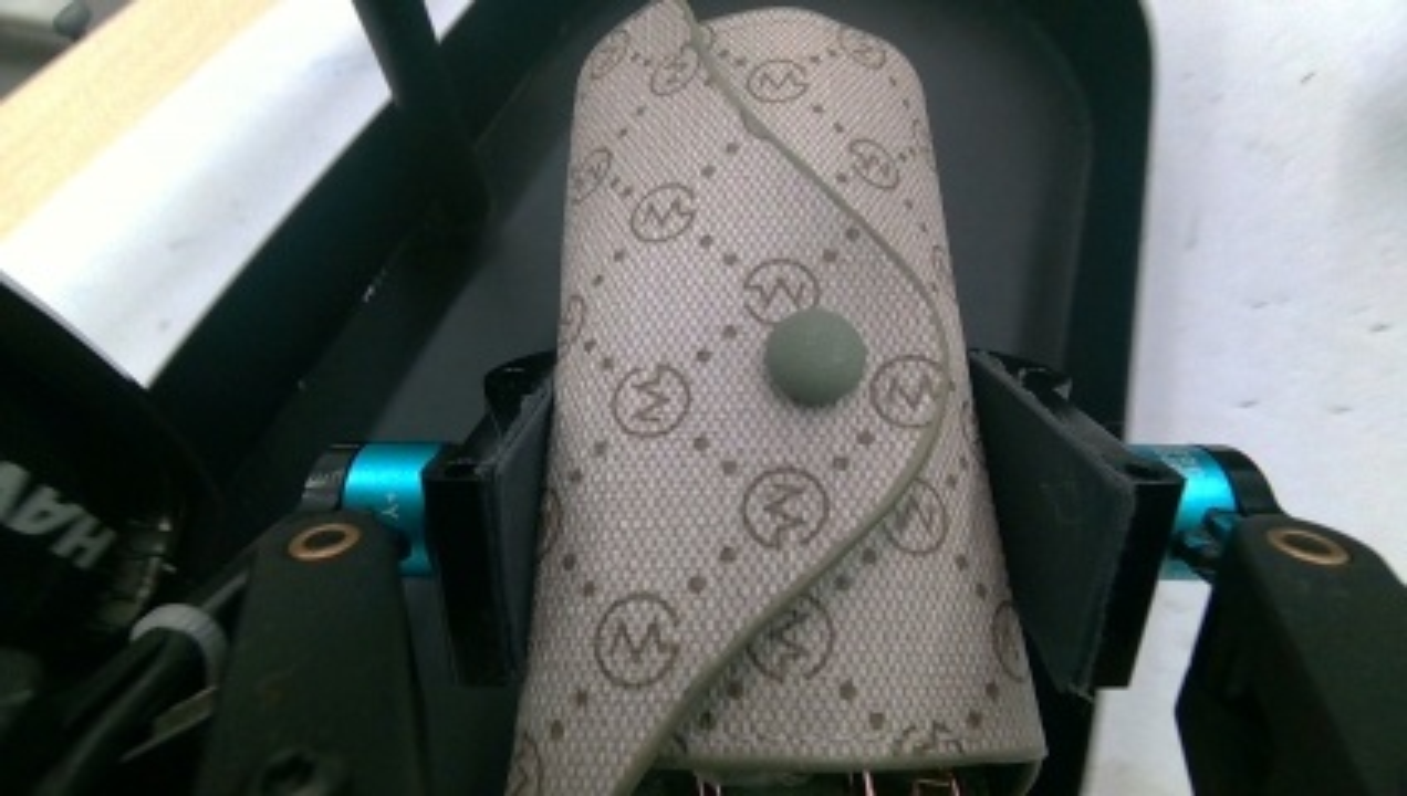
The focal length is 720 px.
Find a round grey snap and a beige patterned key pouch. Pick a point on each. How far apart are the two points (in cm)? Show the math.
Round grey snap: pixel (817, 353), depth ≈ 7.6 cm
Beige patterned key pouch: pixel (778, 628), depth ≈ 7.0 cm
Offset across the image ≈ 2.8 cm
Depth offset = 7.6 - 7.0 = 0.6 cm
Distance = √(offset across the image² + depth offset²) = √(2.8² + 0.6²) = 2.9 cm
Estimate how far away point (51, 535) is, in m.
0.078
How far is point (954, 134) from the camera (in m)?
0.193
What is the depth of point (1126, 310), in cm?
13.9
